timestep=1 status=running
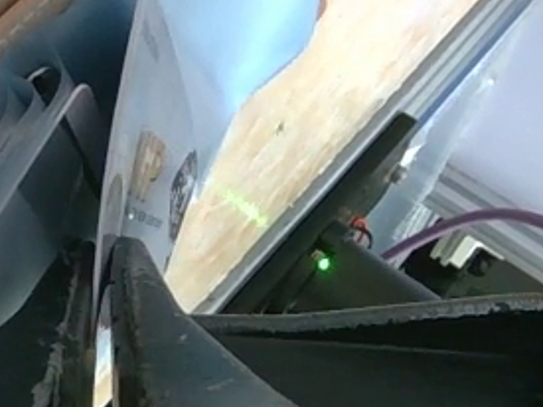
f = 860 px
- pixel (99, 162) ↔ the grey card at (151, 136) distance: 1.4cm.
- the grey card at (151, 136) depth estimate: 14.8cm.
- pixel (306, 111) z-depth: 29.9cm.
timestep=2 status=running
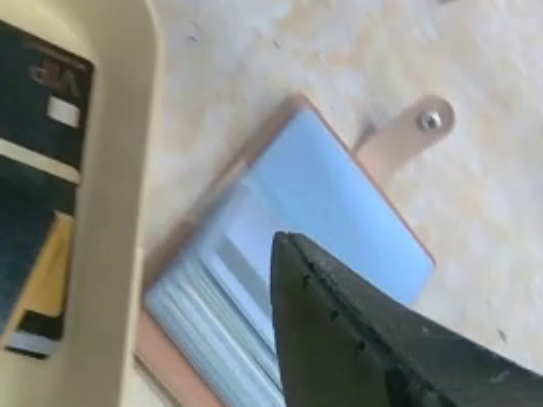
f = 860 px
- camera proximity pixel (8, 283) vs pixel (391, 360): Pixel (391, 360).
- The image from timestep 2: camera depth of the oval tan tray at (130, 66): 30.4cm.
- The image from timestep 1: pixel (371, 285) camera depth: 39.9cm.
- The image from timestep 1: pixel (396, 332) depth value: 15.8cm.
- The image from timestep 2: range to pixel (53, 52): 30.3cm.
